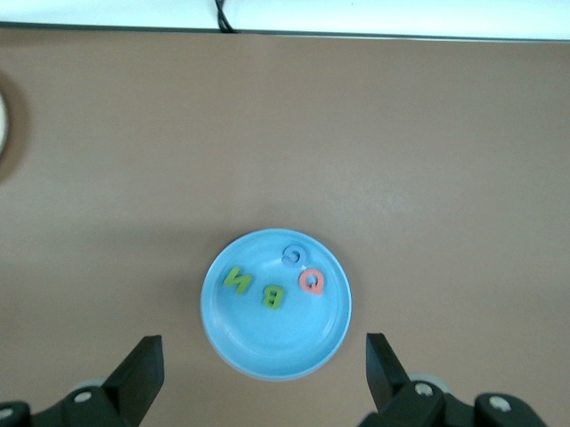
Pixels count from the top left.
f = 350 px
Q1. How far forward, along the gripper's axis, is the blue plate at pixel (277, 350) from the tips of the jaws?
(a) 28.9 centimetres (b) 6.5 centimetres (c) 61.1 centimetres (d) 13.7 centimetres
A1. a

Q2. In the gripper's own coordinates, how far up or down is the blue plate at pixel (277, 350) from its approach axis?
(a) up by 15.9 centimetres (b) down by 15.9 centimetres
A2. b

